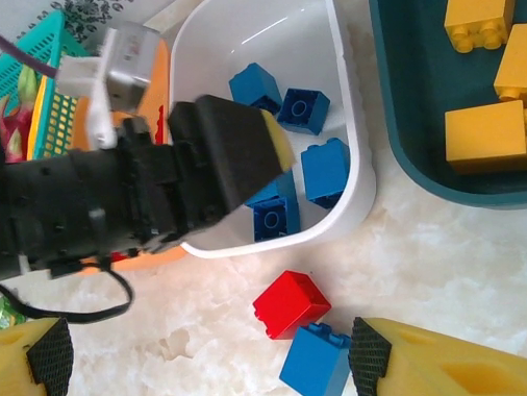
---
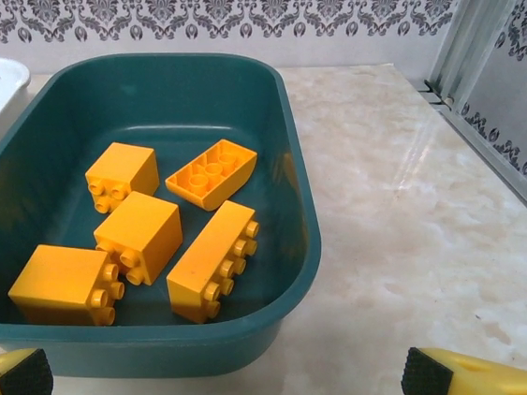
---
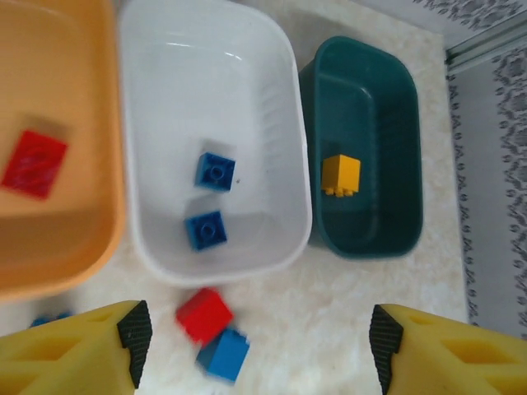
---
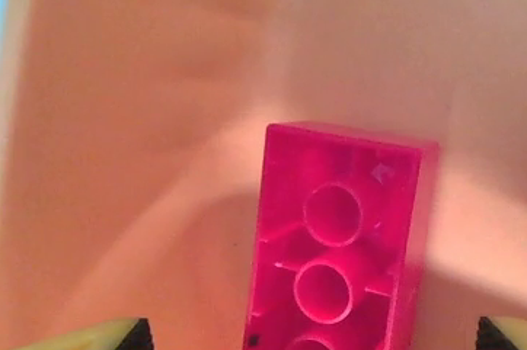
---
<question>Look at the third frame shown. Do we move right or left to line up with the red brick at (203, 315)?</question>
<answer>left</answer>
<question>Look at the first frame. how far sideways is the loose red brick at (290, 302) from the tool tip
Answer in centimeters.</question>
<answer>5.7 right</answer>
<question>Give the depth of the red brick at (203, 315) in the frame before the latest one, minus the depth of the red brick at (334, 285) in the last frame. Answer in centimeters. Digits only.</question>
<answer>17.2</answer>
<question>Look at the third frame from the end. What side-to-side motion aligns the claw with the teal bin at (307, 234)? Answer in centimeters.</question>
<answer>3.4 right</answer>
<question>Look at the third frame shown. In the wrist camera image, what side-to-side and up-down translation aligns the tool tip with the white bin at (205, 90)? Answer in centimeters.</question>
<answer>5.7 left / 2.6 up</answer>
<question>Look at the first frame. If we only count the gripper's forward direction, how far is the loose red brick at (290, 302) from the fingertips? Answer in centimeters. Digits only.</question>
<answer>15.1</answer>
